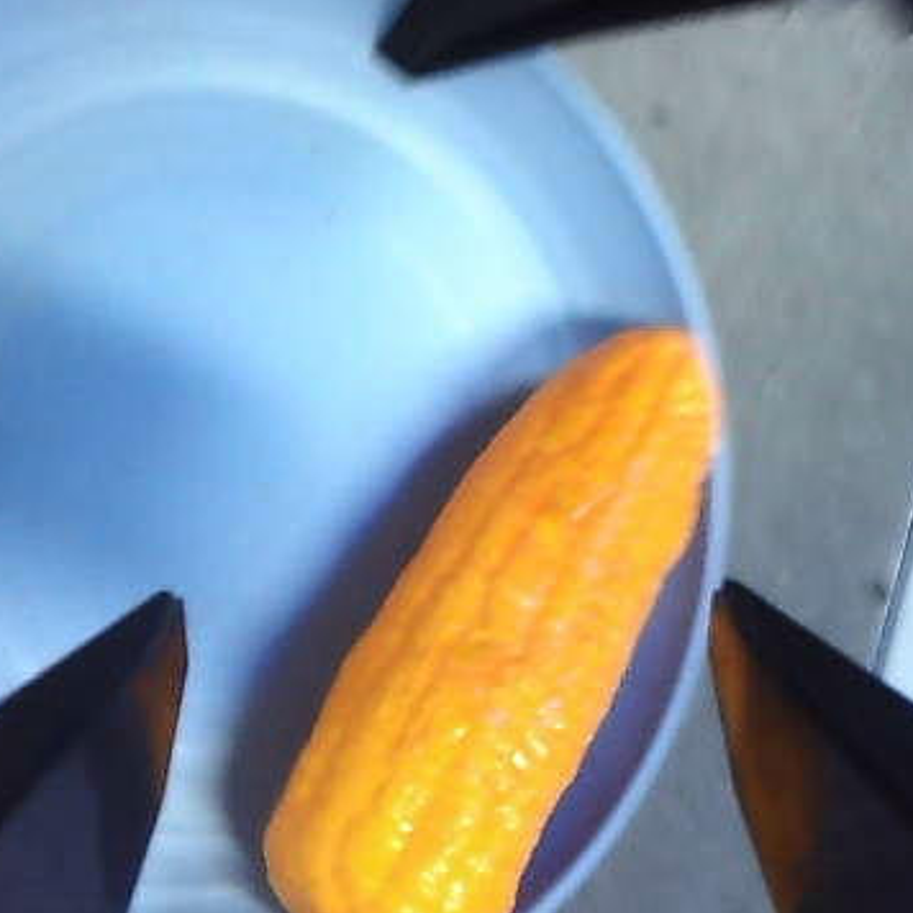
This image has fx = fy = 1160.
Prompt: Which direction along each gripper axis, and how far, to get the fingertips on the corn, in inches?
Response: Right 0.3 inches, then down 2.4 inches, then forward 3.1 inches

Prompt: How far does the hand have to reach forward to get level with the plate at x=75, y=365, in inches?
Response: Approx. 4.7 inches

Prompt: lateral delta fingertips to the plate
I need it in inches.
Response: Left 3.1 inches

